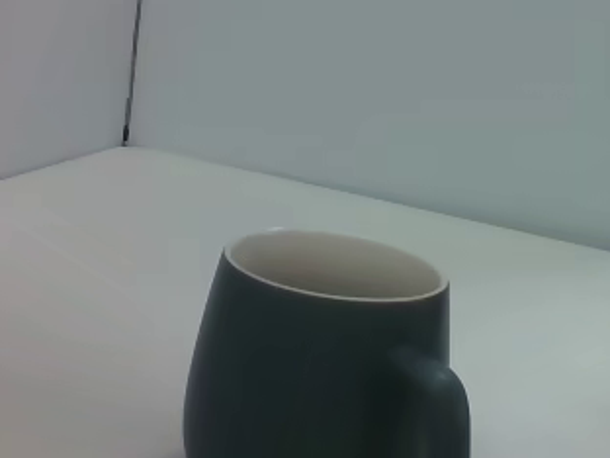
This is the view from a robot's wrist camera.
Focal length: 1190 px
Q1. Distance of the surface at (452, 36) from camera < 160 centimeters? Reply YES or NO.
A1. YES.

